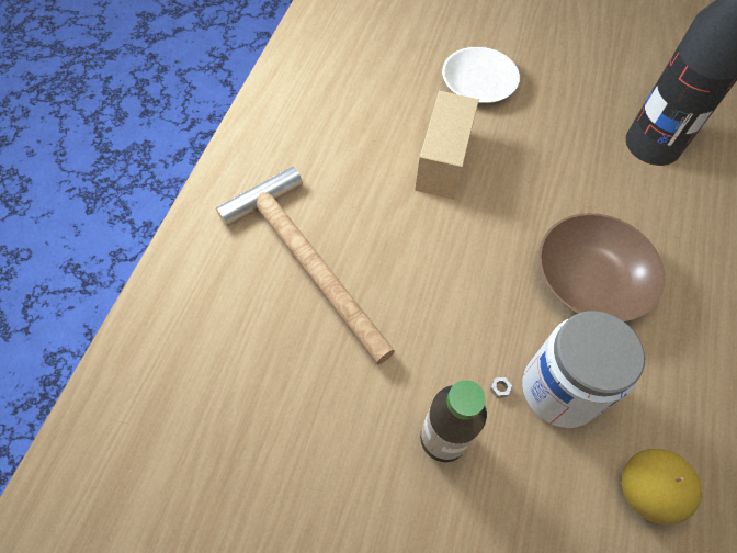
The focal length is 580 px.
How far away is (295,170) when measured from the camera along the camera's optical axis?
2.393 ft

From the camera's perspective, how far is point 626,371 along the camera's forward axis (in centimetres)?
51.2

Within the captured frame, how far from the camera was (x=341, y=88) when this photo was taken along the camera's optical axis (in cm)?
83.4

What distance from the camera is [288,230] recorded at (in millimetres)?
688

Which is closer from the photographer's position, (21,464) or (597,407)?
(597,407)

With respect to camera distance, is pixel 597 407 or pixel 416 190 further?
pixel 416 190

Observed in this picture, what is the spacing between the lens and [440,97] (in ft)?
2.42

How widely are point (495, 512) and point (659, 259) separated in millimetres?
343

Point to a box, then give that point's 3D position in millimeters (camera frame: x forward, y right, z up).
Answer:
(445,145), at (699, 93, 158)

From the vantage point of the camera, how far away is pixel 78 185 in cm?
152.5

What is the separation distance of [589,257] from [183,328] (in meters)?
0.49

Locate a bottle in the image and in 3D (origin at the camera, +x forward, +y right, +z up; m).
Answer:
[453, 420], at (0.487, 0.071, -0.121)

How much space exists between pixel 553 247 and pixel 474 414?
0.987 feet

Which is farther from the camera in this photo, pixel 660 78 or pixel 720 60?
pixel 660 78

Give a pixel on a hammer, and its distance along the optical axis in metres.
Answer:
(306,256), 0.673 metres

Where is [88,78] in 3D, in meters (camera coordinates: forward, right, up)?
(1.709, -0.827, 0.584)

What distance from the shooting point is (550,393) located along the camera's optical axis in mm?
556

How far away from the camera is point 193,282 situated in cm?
68.2

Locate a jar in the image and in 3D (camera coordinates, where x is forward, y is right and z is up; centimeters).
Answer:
(584, 369), at (51.2, 19.1, -8.2)

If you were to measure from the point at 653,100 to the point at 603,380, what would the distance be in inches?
15.92

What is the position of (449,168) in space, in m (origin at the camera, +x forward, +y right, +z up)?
(0.694, 0.097, 0.130)
